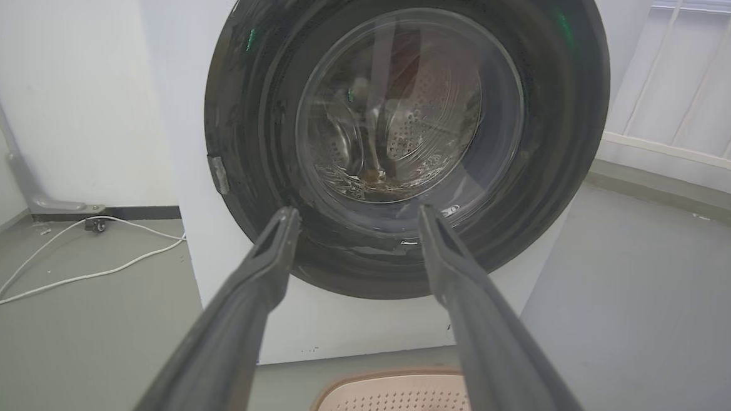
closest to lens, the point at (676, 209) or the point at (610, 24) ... the point at (610, 24)
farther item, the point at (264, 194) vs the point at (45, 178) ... the point at (45, 178)
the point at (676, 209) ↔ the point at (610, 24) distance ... 57.9 in
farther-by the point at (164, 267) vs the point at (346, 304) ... 12.5 in
